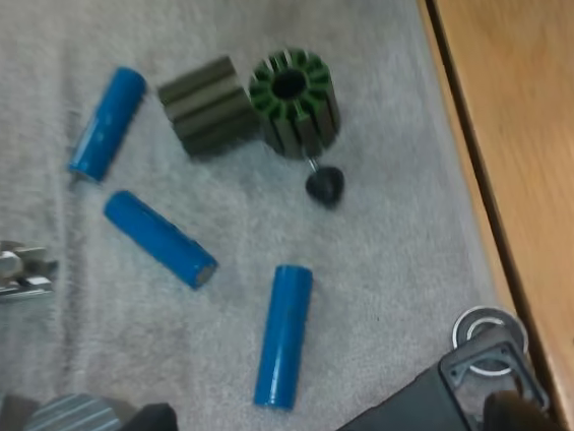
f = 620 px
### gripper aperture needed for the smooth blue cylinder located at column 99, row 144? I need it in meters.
0.019 meters

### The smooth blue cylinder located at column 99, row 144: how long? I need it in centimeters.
6.6 centimeters

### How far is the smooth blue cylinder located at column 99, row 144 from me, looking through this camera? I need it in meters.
0.333 meters

